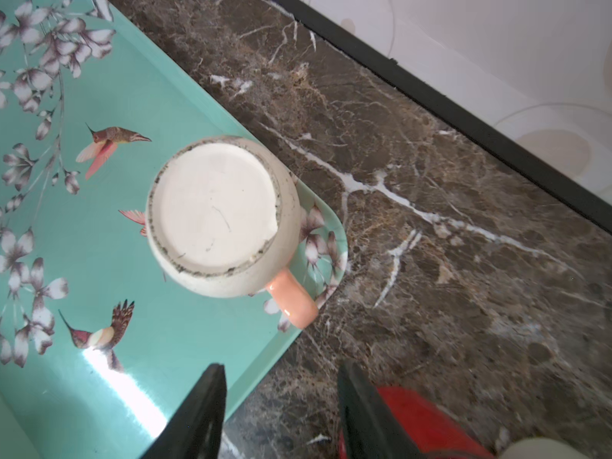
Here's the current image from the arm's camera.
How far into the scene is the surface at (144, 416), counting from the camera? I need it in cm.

approximately 19.4 centimeters

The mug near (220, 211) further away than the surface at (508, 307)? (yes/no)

no

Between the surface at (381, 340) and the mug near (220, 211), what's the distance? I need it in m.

approximately 0.163 meters

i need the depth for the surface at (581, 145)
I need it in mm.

approximately 235 millimeters

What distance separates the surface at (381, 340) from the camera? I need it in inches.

approximately 8.4 inches

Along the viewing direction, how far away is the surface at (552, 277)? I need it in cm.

approximately 22.4 centimeters

